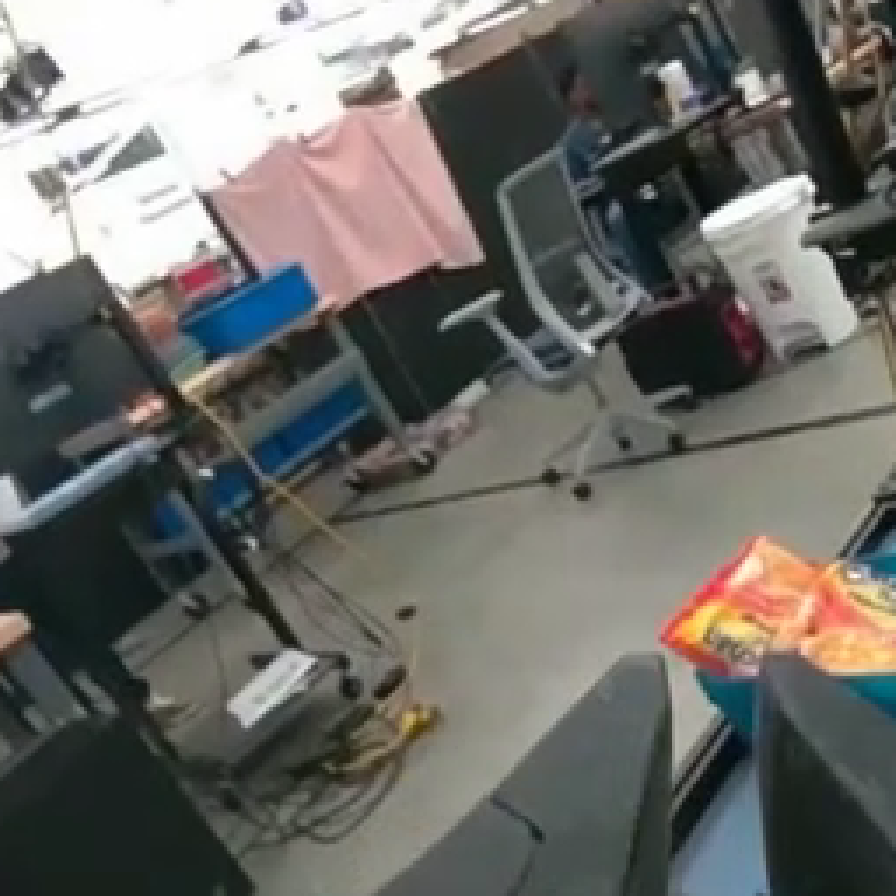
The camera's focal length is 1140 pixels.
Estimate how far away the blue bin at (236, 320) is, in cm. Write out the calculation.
Physical span ≈ 56.5 cm
Edges: (198, 340), (311, 284)
Apparent span = sqrt((311 - 198)^2 + (340 - 284)^2) = 126 px
Depth = focal length * physical span / apparent span = 1140 * 56.5 / 126 = 511.2 cm
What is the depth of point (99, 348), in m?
3.181
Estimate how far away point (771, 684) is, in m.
0.099
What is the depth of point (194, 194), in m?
5.400
